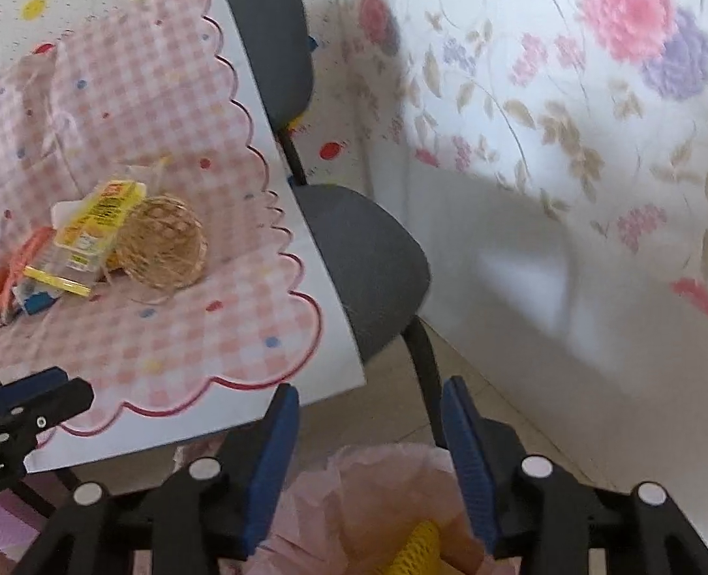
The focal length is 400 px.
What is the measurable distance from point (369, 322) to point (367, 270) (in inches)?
2.11

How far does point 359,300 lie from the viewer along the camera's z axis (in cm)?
30.1

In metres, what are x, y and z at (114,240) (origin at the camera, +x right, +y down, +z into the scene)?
(-0.270, -0.054, 0.395)

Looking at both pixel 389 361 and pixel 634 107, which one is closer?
pixel 634 107

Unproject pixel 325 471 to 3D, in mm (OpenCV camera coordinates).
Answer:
(-30, 189, 383)

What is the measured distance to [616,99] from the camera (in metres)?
0.308

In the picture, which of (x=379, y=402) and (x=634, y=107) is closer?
(x=634, y=107)

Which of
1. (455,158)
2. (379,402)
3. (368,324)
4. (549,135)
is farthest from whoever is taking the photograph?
(379,402)

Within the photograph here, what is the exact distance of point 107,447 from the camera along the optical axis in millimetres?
247

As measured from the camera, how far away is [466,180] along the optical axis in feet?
1.973

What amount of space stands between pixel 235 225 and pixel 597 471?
67.0cm

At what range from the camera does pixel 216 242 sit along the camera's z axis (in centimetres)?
44.7

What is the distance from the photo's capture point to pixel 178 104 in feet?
1.581

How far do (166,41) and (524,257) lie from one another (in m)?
0.606

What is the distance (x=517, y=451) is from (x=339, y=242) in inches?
11.96

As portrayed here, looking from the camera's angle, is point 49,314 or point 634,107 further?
point 49,314

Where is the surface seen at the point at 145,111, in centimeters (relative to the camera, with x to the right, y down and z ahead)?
(-29.3, -24.7, 47.1)

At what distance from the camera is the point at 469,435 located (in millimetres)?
90

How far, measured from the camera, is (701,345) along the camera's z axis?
0.304m

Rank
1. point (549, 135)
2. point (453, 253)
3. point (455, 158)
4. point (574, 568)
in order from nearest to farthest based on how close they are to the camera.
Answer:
1. point (574, 568)
2. point (549, 135)
3. point (455, 158)
4. point (453, 253)

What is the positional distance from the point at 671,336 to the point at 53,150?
2.739 feet

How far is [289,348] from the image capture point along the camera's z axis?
0.910 feet

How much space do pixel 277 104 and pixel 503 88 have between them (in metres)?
0.304
